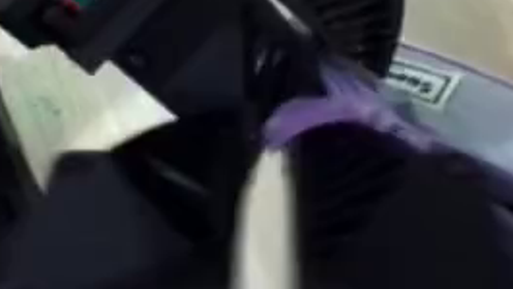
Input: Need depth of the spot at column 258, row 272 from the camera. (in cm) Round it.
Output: 33 cm
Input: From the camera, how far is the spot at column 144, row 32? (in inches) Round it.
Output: 7 in
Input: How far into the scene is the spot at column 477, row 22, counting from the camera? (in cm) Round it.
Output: 30 cm
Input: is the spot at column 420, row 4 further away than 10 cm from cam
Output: yes
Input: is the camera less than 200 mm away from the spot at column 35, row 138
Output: no
